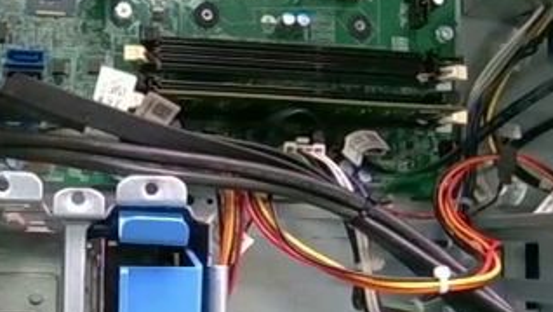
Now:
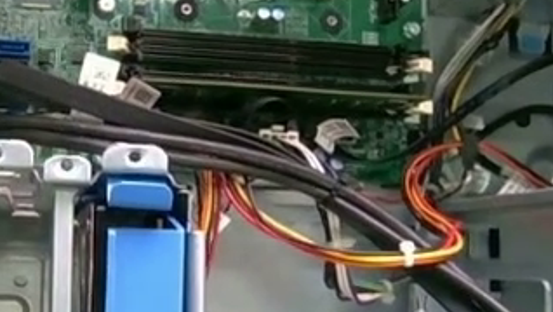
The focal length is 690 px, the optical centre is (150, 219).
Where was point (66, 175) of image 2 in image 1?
[78, 209]
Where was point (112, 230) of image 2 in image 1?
[124, 269]
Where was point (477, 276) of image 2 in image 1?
[514, 297]
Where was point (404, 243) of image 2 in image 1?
[438, 268]
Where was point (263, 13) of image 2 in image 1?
[288, 18]
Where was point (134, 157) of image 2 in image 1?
[151, 189]
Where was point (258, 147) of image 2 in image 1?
[282, 164]
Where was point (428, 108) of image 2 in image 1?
[462, 118]
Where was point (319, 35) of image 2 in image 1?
[346, 41]
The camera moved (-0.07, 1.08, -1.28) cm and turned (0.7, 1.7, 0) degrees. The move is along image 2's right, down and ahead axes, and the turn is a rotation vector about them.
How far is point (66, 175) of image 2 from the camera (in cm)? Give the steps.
Match in image 1: (78, 209)
Lens distortion: small
Corrected for the turn = (78, 209) rotated by (-0.7, -1.7, 0) degrees = (57, 217)
Shift in y = 217 - 175 = 42 px
Pixels from centre = 217 - 219 = -2 px
Depth = (focal length × move down - pixels from centre × move ahead) / shift = (690 × 1.08 - (-2) × (-1.28)) / 42 = (745.2 - 2.56) / 42 = 742.64 / 42 = 17.7 cm
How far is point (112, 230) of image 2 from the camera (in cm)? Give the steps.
Match in image 1: (124, 269)
Lens distortion: small
Corrected for the turn = (124, 269) rotated by (-0.7, -1.7, 0) degrees = (103, 278)
Shift in y = 278 - 230 = 48 px
Pixels from centre = 278 - 219 = 59 px
Depth = (focal length × move down - pixels from centre × move ahead) / shift = (690 × 1.08 - 59 × (-1.28)) / 48 = (745.2 - (-75.52)) / 48 = 820.72 / 48 = 17.1 cm
